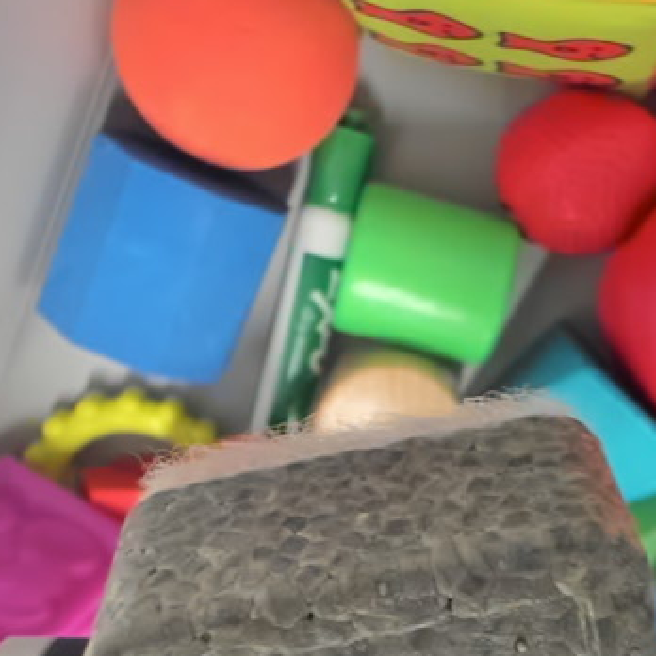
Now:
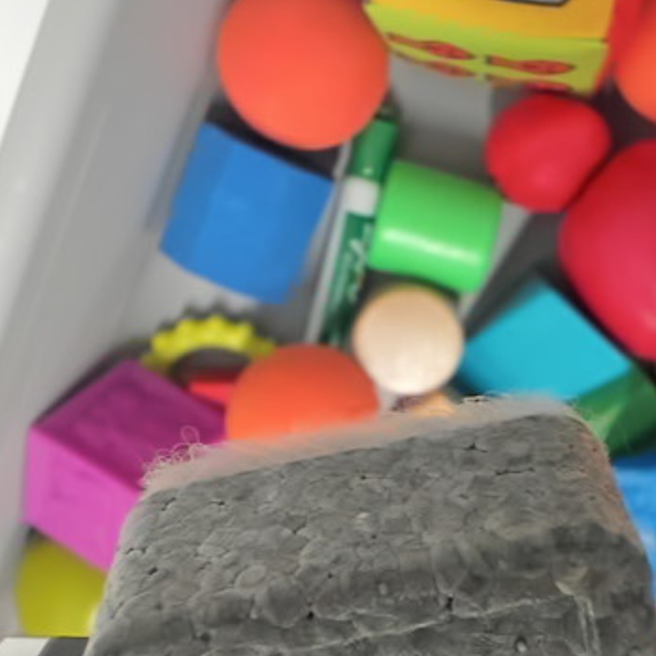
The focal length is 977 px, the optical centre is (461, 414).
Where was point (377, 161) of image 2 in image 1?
[346, 184]
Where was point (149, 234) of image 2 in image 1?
[25, 290]
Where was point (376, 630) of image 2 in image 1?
moved
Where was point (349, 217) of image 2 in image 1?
[309, 261]
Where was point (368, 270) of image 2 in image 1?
[335, 333]
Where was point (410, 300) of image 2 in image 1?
[392, 376]
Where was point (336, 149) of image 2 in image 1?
[289, 169]
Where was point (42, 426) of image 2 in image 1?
out of view
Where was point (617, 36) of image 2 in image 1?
out of view
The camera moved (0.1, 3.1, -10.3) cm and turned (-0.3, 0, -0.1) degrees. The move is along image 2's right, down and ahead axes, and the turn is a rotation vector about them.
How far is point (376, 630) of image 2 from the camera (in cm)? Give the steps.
In image 1: it moved, so can't triangulate
Depth: about 8.5 cm
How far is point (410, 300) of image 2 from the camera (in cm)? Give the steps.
In image 1: (392, 376)
Lens distortion: small
Without the rotation = (392, 376) rotated by (0.3, 0, 0.1) degrees = (392, 371)
Disparity in y = 371 - 300 = 71 px
Pixels from centre = 371 - 414 = -43 px
Depth = (focal length * move down - pixels from centre * move ahead) / disparity = (977 * 3.1 - (-43) * (-10.3)) / 71 = (3028.7 - 442.9) / 71 = 2585.8 / 71 = 36.4 cm
